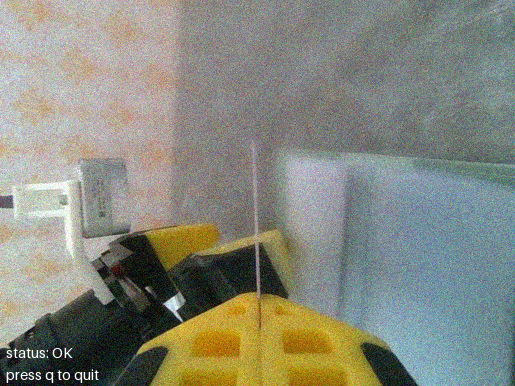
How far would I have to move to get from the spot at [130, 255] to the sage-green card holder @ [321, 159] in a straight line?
5.2 inches
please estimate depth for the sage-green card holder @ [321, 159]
7.2 inches
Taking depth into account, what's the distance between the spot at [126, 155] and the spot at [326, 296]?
19.9 inches
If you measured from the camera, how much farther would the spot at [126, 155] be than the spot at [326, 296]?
15.7 inches
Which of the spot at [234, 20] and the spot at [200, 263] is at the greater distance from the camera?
the spot at [234, 20]
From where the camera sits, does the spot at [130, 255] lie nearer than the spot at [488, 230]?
no
